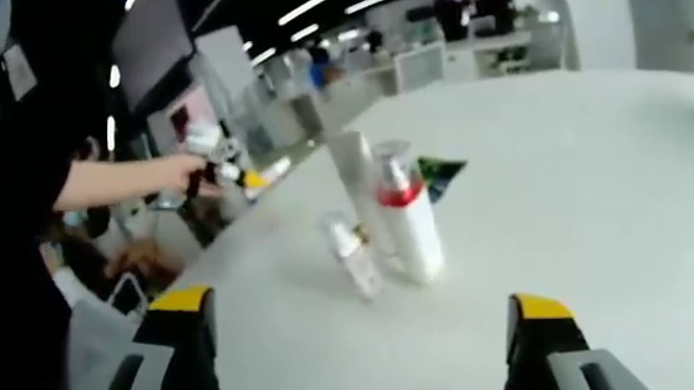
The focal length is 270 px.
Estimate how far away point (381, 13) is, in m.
4.00
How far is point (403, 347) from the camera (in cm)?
22.0
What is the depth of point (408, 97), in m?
1.06
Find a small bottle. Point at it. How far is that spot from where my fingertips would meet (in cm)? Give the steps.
Where the fingertips would meet: at (384, 280), depth ≈ 12.8 cm
Small bottle: at (353, 254), depth ≈ 25.5 cm
Forward = object depth - fingertip depth = 25.5 - 12.8 = 12.7 cm
Right of the fingertips ≈ -2.1 cm
Down from the fingertips ≈ 2.6 cm
Straight-line distance = √(forward² + right² + down²) = √(12.7² + (-2.1)² + 2.6²) = 13.1 cm
